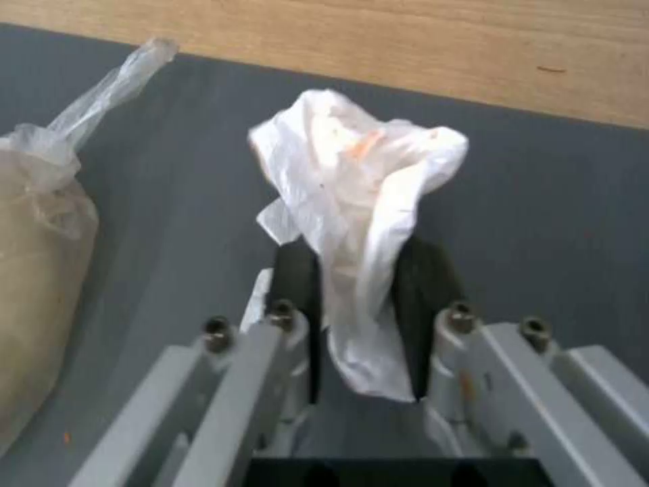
From the viewpoint of this photo, the spot at pixel <512, 88> is 15.2 centimeters away.
The spot at pixel <369, 22> lies at roughly 17.1 centimeters from the camera.
The distance from the camera to the spot at pixel <142, 214> comes out to 13.3 centimeters.
